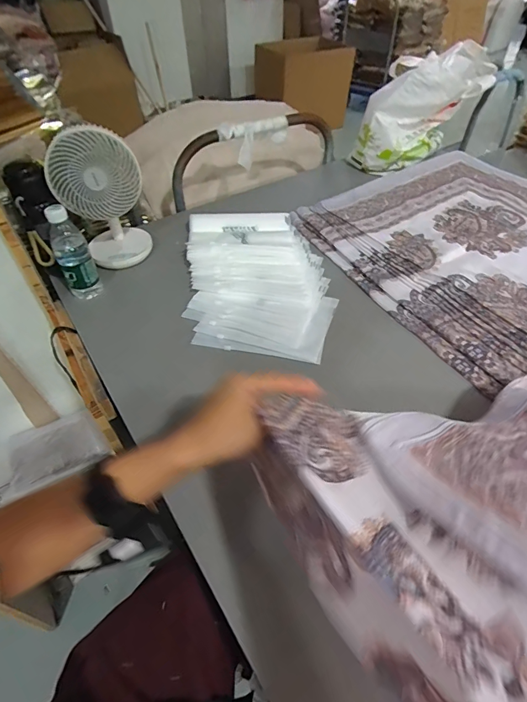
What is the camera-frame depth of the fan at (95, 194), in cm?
78.1
